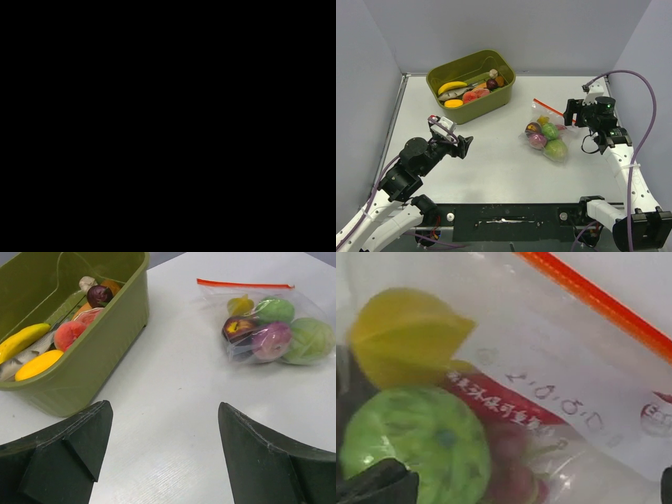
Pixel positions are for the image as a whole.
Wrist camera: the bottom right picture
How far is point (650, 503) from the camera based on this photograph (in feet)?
1.129

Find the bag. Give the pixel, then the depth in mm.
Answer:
[570, 394], 364 mm

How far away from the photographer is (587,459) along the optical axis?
355 mm

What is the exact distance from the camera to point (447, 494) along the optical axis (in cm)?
26.4

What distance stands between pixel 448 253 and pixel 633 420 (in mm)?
176

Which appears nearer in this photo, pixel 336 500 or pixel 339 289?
pixel 336 500

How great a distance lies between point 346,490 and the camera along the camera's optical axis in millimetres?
120

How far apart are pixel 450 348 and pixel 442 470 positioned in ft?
0.276

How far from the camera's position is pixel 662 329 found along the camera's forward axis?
368mm

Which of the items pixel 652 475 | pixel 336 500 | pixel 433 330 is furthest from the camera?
pixel 652 475

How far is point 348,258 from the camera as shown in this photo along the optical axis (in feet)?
1.329

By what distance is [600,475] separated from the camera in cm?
35.1

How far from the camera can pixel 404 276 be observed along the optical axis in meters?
0.397

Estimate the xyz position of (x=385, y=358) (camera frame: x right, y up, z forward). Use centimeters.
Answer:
(-6.4, 1.0, 30.6)

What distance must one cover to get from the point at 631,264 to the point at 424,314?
0.505 feet

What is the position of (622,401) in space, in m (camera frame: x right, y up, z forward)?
(0.080, -0.016, 0.360)

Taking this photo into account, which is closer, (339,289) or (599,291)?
(599,291)

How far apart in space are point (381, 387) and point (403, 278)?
0.123 meters

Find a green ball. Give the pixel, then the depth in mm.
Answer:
(419, 438), 266 mm
